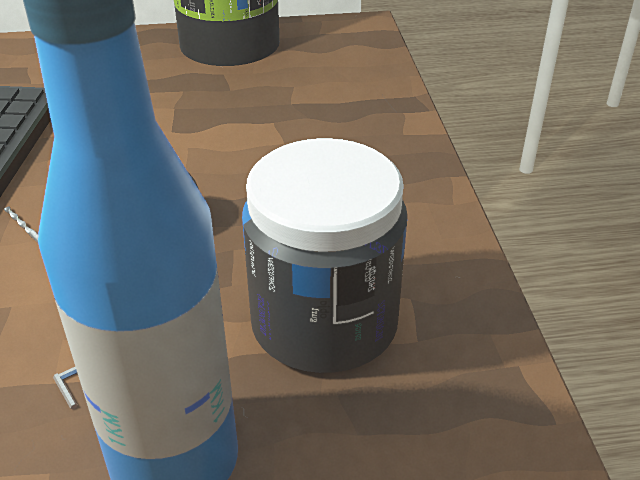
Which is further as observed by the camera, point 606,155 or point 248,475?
point 606,155

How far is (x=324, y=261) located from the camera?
34.9 centimetres

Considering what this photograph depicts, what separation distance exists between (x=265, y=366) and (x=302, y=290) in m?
0.07

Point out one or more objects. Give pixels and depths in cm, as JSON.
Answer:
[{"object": "jar", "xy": [324, 253], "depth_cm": 35.0}]

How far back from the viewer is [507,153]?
5.655 feet

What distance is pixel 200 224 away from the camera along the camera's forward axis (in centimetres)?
26.9

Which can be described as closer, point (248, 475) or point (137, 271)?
point (137, 271)

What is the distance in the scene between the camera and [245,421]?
1.246 feet

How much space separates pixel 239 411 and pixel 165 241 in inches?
6.05

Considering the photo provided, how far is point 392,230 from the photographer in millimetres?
363

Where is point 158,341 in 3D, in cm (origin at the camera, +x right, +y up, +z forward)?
(-5.7, -3.6, 27.5)

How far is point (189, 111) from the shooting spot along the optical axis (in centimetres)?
60.1

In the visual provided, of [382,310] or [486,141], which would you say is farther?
[486,141]

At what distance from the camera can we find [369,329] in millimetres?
384

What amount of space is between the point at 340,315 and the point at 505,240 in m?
1.18

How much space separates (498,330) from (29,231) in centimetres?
28.9

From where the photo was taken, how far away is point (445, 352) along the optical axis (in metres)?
0.41

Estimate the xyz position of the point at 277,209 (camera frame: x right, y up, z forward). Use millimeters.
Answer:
(-19, 14, 349)
